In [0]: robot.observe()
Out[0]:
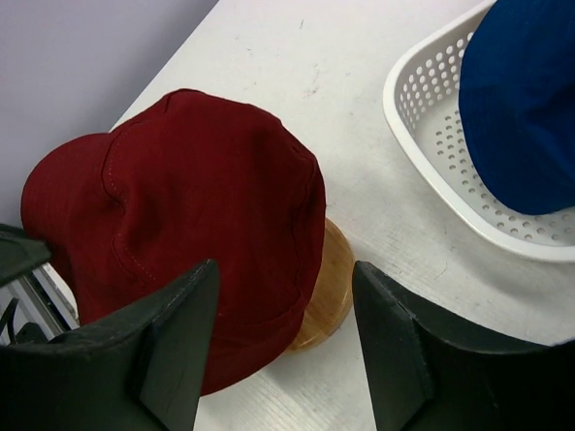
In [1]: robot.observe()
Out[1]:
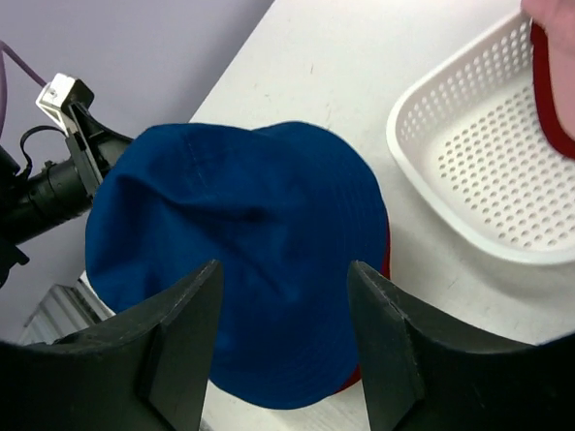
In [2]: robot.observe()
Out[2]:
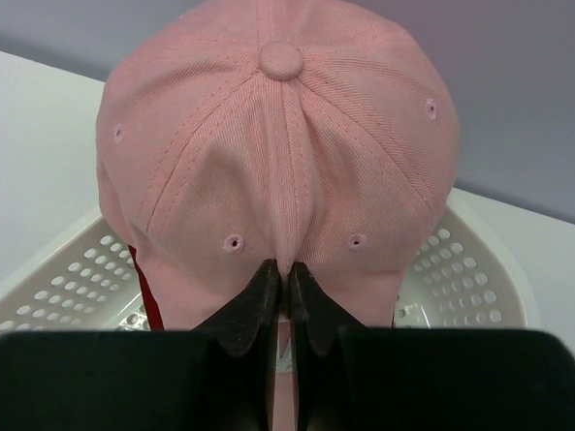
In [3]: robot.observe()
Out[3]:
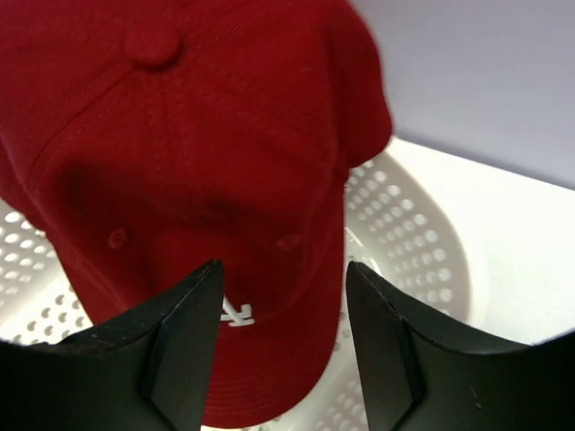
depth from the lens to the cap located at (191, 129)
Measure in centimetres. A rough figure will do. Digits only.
11
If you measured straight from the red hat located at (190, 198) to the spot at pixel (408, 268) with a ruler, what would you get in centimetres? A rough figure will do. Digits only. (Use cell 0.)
25
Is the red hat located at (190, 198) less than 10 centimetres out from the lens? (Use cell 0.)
No
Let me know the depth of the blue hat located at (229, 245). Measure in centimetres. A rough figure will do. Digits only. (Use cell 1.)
25
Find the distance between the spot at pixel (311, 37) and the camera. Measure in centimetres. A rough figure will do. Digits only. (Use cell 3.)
13
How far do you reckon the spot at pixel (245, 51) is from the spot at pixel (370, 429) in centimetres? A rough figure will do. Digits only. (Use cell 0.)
52
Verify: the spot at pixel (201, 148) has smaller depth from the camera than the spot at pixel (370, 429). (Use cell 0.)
Yes
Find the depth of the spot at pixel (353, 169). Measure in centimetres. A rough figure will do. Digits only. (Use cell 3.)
24
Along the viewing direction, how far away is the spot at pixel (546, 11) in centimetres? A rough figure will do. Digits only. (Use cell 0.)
23
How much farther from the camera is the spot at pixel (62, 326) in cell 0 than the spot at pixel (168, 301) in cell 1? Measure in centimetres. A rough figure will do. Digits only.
40
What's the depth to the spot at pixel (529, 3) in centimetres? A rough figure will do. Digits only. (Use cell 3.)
18
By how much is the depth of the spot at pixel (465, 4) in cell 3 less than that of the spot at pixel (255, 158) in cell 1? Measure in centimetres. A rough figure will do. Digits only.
8
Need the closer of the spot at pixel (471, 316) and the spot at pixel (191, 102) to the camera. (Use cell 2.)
spot at pixel (191, 102)
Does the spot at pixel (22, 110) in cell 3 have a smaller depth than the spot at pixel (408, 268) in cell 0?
Yes
